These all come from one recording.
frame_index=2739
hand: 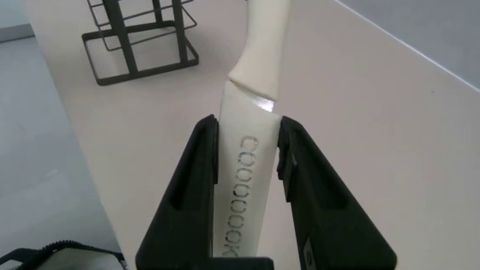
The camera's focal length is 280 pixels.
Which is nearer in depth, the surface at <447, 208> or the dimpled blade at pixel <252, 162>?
The dimpled blade at pixel <252, 162>.
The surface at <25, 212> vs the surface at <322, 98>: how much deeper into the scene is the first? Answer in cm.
Around 53.6cm.
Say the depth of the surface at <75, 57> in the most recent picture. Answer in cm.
Around 41.7cm.
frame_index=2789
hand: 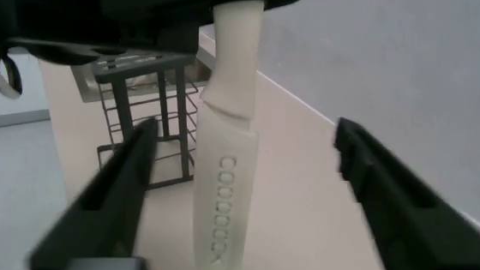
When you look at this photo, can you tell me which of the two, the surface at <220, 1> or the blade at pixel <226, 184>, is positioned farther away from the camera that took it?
The blade at pixel <226, 184>.
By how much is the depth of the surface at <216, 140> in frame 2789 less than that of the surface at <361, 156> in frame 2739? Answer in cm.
26.4cm.
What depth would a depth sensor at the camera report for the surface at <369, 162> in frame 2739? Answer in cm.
Around 38.5cm.
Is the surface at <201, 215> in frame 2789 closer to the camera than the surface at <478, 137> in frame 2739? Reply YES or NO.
YES.
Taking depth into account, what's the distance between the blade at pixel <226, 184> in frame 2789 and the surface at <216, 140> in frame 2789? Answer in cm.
Around 2.4cm.
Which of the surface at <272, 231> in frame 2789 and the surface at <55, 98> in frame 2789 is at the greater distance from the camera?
The surface at <55, 98> in frame 2789.
